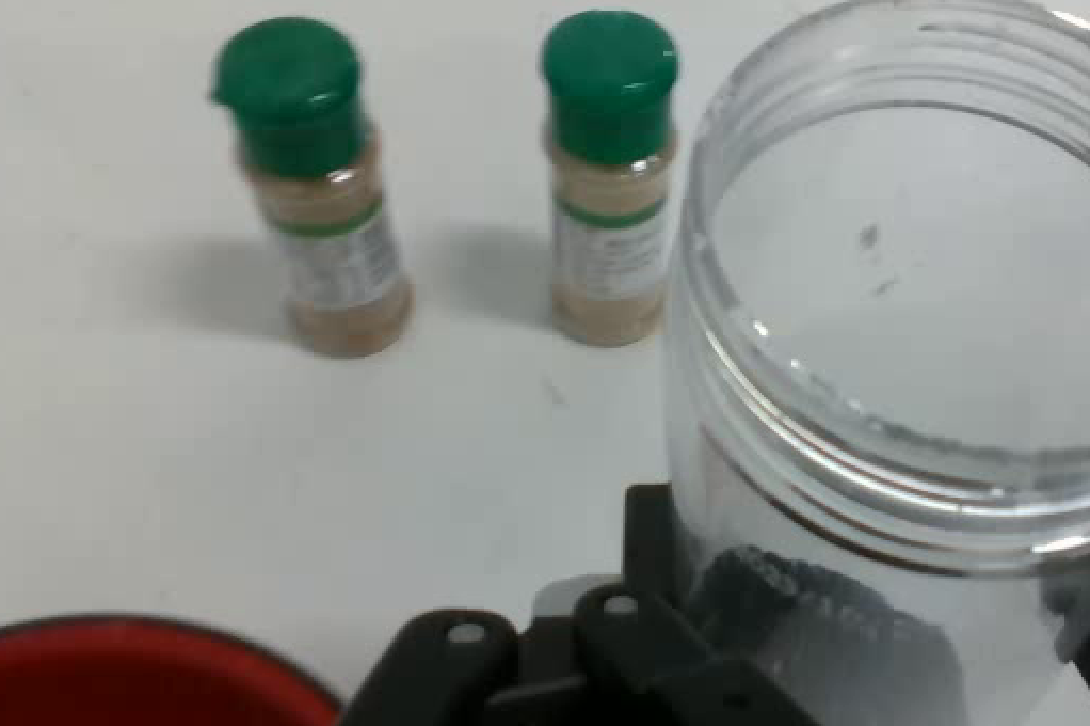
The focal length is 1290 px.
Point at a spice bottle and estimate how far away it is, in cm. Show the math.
Pixel: (286, 77)
Edges: (261, 207), (378, 166)
Apparent span = √((378 - 261)² + (207 - 166)²) = 124 px
True span ≈ 3.2 cm
Distance from the camera = focal length × true span / apparent span = 1290 × 3.2 / 124 = 33.3 cm
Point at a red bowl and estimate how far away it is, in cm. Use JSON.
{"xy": [169, 718], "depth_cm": 29.0}
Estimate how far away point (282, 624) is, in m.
0.347
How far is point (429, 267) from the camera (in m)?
0.415
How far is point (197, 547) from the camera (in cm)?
35.8
